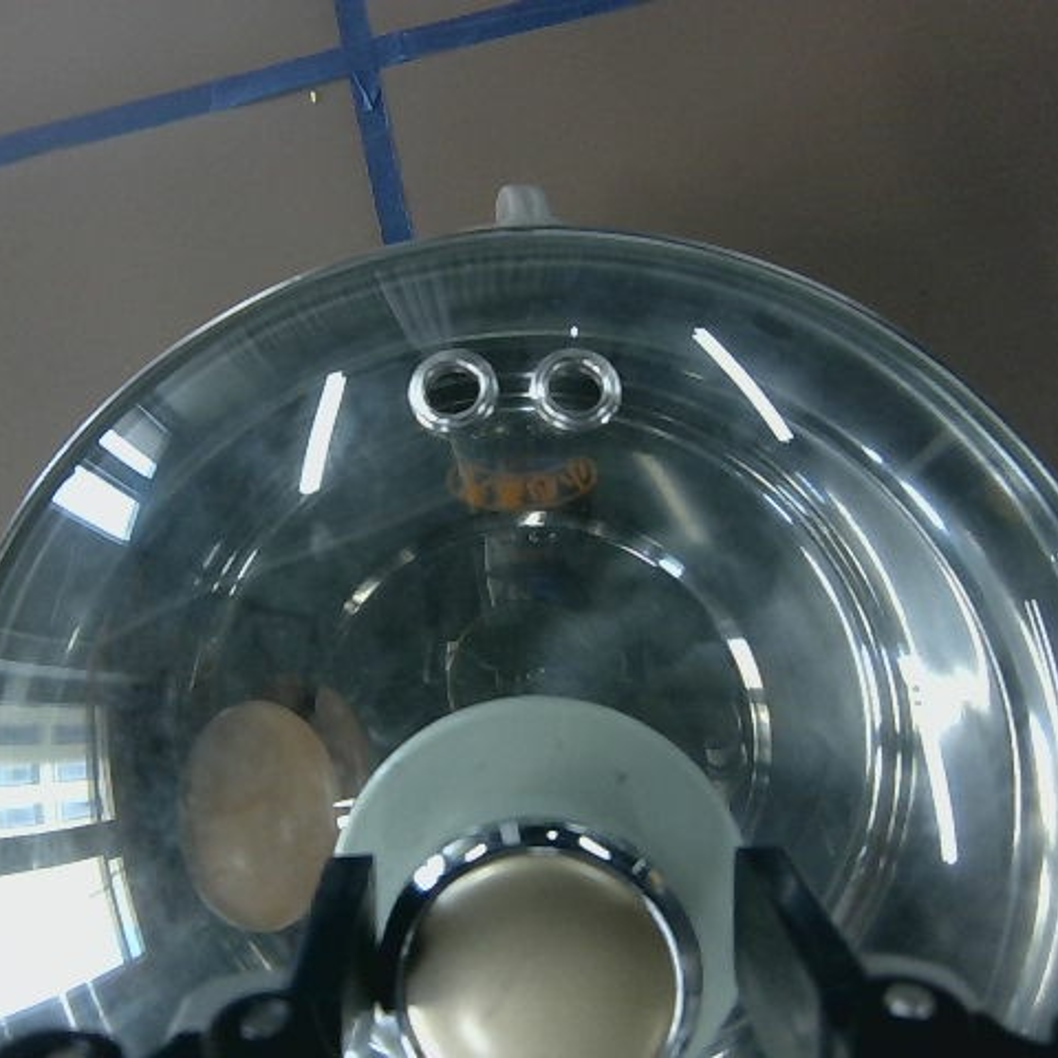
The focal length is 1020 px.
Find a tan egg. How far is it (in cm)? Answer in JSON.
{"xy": [261, 776], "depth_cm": 22.2}
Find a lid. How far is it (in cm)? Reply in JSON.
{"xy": [873, 534], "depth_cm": 20.3}
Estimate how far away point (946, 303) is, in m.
0.322
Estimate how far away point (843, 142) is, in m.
0.322
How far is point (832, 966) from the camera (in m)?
0.119
